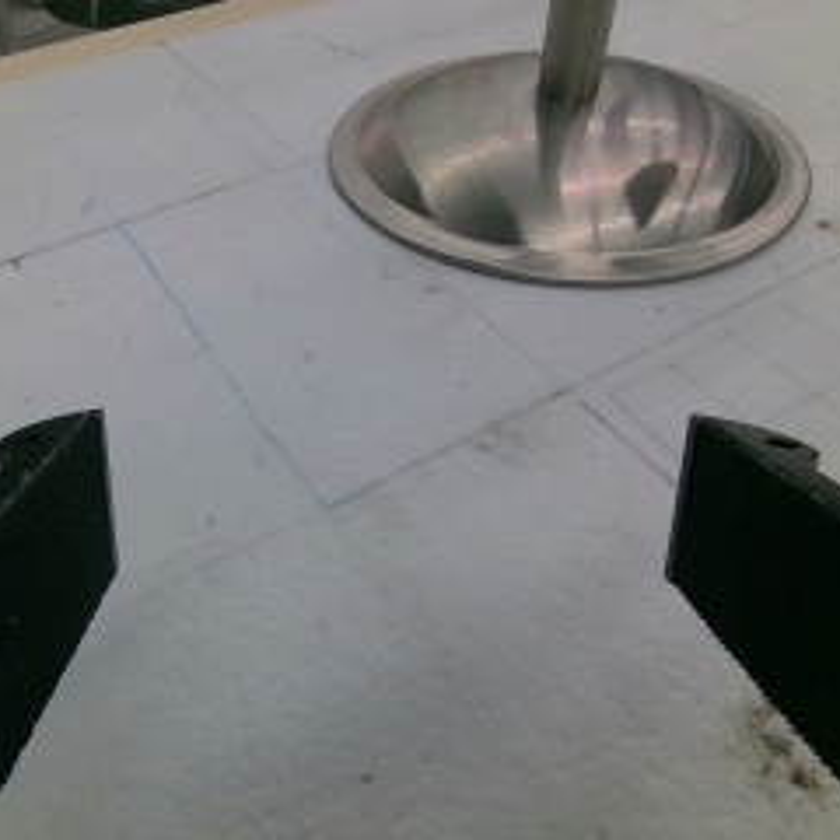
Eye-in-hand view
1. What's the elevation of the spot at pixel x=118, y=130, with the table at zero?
0 millimeters
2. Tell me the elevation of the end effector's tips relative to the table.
42 millimeters
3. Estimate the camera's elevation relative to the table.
130 millimeters
